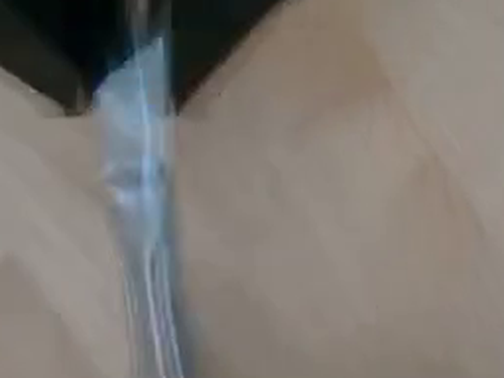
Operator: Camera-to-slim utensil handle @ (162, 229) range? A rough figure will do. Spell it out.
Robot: Fourteen centimetres
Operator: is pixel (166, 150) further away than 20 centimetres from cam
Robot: No
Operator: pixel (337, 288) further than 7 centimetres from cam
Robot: Yes
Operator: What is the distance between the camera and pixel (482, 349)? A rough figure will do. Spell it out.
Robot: Sixteen centimetres
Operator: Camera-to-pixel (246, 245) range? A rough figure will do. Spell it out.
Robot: Fifteen centimetres
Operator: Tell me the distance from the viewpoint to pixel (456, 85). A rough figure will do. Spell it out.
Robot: Fifteen centimetres
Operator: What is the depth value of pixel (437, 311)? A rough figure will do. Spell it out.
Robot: Fifteen centimetres
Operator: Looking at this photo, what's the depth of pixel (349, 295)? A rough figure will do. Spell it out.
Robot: Fifteen centimetres
